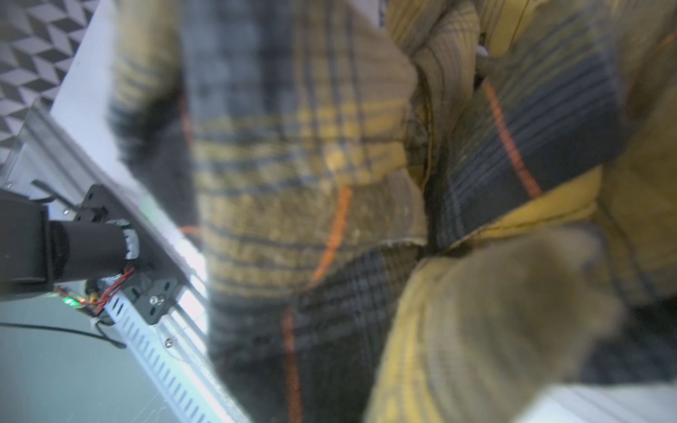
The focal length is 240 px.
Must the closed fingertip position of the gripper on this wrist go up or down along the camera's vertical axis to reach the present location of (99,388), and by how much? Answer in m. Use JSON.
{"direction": "down", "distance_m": 0.158}

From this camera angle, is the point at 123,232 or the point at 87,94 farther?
the point at 87,94

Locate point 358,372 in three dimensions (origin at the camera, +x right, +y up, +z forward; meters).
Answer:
(0.005, -0.037, 0.060)

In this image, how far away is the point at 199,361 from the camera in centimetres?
26.5

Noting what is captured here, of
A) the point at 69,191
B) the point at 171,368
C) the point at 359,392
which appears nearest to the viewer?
the point at 359,392

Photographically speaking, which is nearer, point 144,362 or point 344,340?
point 344,340

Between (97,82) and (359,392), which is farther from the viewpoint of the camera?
(97,82)

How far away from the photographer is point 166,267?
28.0cm

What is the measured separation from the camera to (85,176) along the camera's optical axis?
1.117 ft

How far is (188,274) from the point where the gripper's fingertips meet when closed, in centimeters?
25.8

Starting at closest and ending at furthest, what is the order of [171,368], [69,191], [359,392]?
1. [359,392]
2. [171,368]
3. [69,191]

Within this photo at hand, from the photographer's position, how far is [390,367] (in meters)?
0.059

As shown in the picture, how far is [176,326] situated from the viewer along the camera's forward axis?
27.4 centimetres

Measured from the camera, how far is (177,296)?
275 millimetres

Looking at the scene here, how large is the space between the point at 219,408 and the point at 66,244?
22.1 cm

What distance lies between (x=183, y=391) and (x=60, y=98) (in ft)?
1.482

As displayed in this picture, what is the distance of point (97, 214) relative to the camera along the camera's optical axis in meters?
0.310

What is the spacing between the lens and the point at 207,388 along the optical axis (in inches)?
10.26

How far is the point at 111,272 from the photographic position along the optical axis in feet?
0.900

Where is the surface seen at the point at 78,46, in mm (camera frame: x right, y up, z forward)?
(-404, 241, 367)

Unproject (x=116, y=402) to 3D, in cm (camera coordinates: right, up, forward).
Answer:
(-27.5, -21.9, 29.3)

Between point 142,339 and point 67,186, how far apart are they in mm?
247

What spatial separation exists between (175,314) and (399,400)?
30.9 centimetres

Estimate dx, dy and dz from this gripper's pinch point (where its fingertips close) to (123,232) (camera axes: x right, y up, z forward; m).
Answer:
(-0.265, 0.029, 0.192)

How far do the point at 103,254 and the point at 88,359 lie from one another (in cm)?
15.5

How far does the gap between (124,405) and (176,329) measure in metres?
0.121

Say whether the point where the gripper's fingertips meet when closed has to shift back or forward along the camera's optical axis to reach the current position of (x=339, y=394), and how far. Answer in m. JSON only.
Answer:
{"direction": "back", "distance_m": 0.037}
